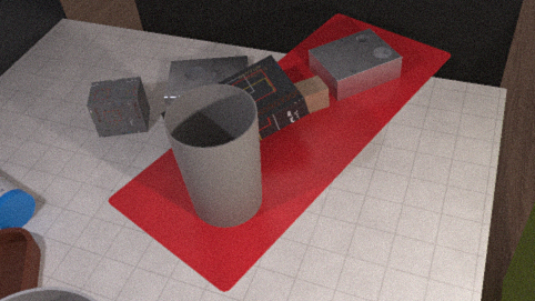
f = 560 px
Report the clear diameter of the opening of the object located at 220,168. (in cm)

12.1 centimeters.

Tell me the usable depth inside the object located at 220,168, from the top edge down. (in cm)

17.6 centimeters.

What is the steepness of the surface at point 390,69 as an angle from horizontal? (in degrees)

90 degrees.

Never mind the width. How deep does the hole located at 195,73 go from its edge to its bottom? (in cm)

1.0 centimeters.

